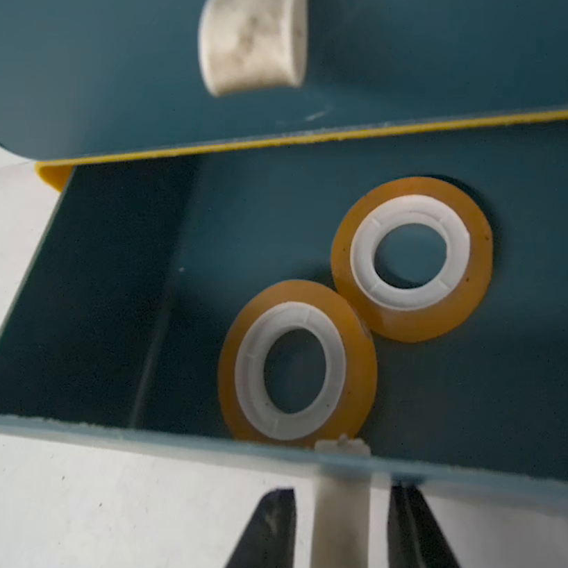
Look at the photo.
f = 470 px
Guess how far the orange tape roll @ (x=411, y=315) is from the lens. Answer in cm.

15.2 centimeters

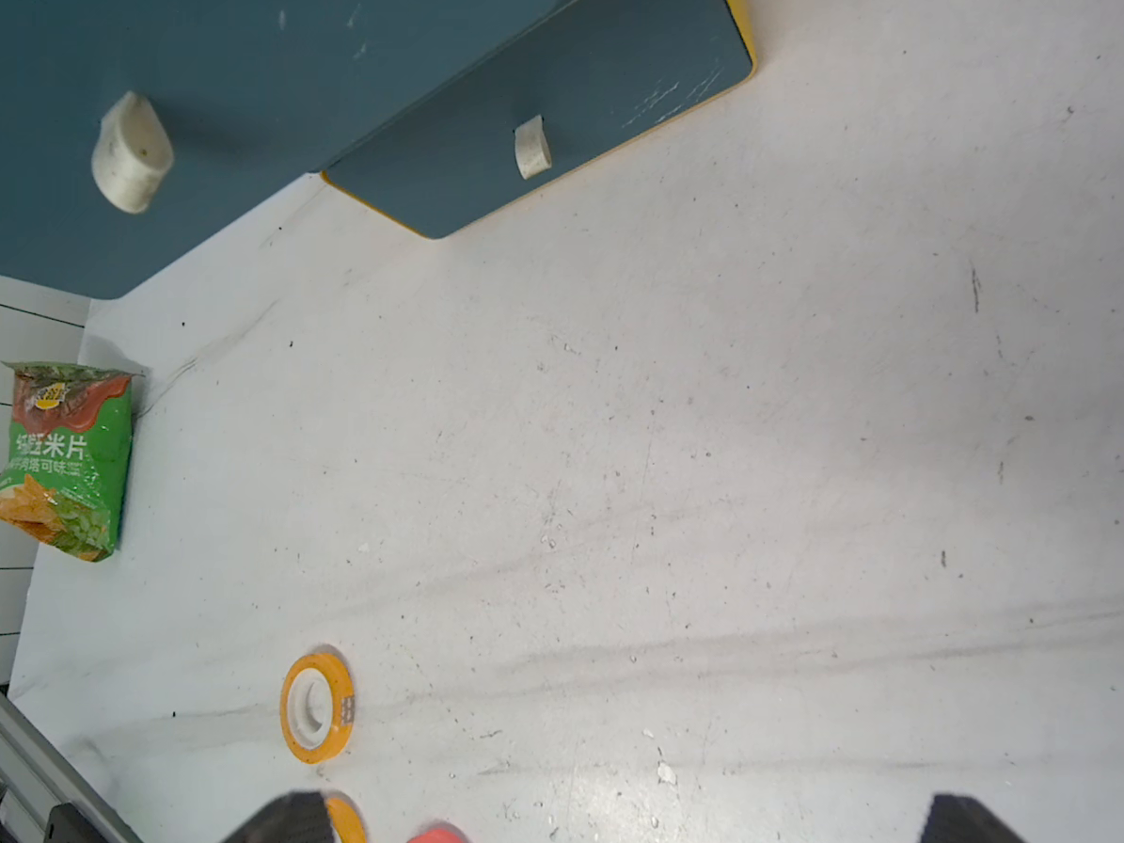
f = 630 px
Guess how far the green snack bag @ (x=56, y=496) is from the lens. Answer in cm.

48.3 centimeters

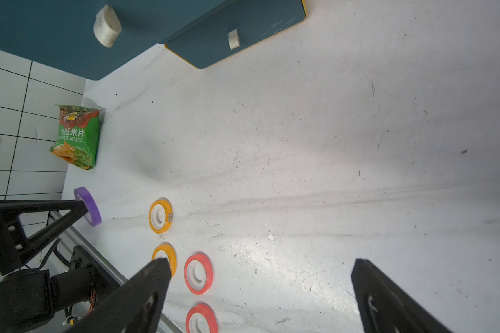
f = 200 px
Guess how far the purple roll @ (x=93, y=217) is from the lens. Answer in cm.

23.6 centimeters

